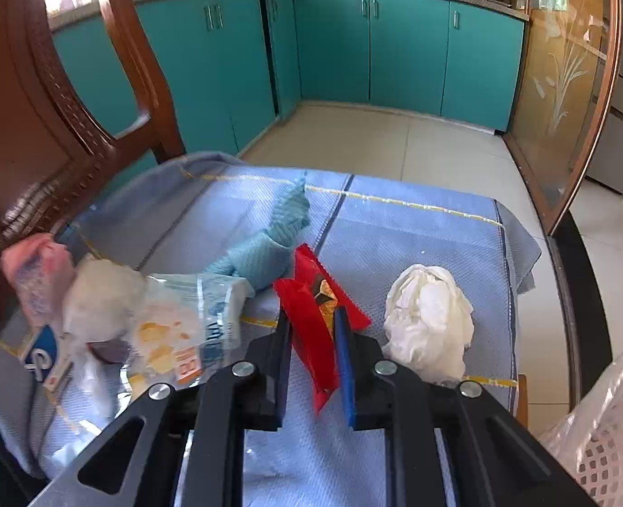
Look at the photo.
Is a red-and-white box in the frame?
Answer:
Nope
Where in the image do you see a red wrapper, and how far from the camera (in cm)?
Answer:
(315, 314), 11.6 cm
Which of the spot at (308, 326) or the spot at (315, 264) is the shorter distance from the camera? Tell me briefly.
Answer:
It's the spot at (308, 326).
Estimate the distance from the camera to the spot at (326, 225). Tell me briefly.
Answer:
The camera is 24.9 cm from the spot at (326, 225).
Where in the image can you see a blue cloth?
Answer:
(410, 232)
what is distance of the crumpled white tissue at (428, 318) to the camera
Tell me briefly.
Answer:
It's roughly 13.5 cm from the lens.
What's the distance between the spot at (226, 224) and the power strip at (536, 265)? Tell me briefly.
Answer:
I don't see a power strip.
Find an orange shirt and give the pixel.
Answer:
The camera can't see the orange shirt from here.
